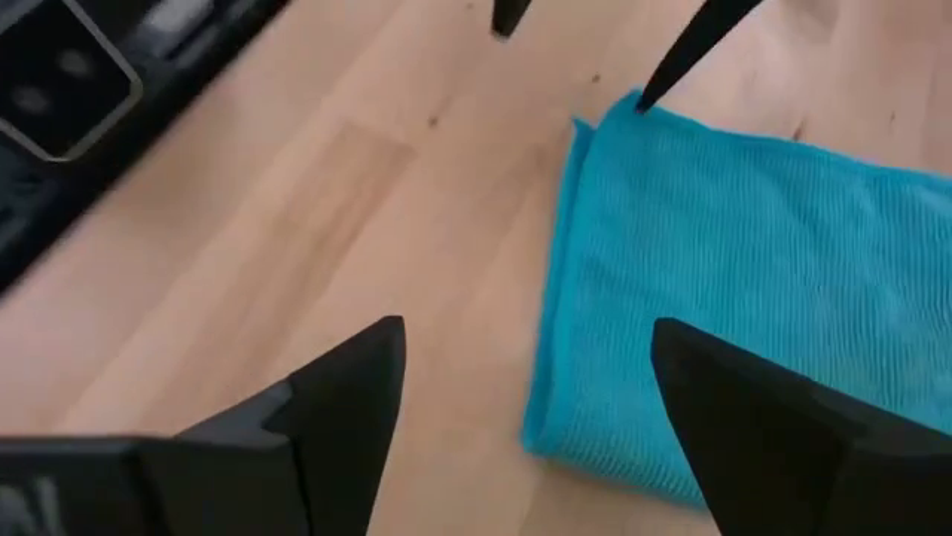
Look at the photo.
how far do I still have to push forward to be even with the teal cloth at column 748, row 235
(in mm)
85
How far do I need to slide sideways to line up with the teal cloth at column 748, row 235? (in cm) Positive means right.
9.5
